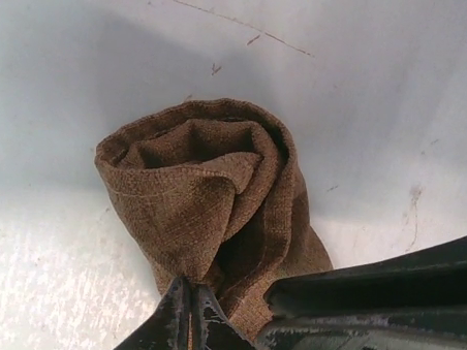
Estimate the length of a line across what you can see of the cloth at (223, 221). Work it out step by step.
Real size ≈ 8.4 cm
Endpoints: (174, 106), (267, 323)
Apparent size = √((267 − 174)² + (323 − 106)²) = 236 px
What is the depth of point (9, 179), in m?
0.151
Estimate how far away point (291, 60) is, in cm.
18.1
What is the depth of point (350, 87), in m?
0.199
